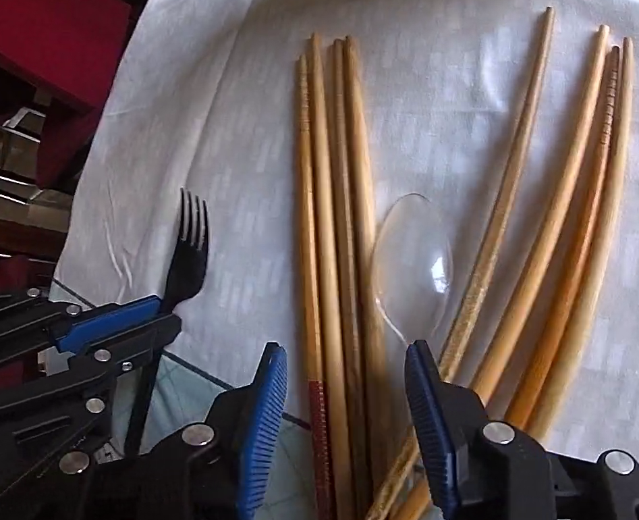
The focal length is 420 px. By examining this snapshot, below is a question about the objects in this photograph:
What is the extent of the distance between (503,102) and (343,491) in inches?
6.05

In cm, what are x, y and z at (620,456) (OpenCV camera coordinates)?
(6.1, 4.1, 6.1)

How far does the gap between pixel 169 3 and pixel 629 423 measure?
14.87 inches

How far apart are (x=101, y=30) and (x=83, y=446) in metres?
1.138

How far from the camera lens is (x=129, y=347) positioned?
17.1 cm

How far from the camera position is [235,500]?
0.218 ft

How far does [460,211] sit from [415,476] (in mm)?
92

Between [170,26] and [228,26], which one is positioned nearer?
[228,26]

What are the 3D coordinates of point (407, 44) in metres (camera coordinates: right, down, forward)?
(0.036, -0.089, 0.154)

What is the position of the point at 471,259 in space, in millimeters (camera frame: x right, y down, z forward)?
(50, 0, 131)

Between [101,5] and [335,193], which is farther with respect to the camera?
[101,5]

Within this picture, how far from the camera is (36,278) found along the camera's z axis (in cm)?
116.6

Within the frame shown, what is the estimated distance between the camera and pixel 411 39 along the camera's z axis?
0.154 metres

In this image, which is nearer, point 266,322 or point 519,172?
point 519,172

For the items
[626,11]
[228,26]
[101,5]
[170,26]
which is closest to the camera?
[626,11]

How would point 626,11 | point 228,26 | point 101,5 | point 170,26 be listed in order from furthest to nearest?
point 101,5 → point 170,26 → point 228,26 → point 626,11

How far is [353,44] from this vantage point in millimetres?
168

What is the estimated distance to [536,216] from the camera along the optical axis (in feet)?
0.397

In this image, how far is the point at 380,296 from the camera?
14.5cm

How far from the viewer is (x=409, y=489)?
0.405 ft

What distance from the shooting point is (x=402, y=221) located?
14.7cm

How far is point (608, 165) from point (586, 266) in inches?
1.34

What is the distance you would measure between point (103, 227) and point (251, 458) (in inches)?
9.39
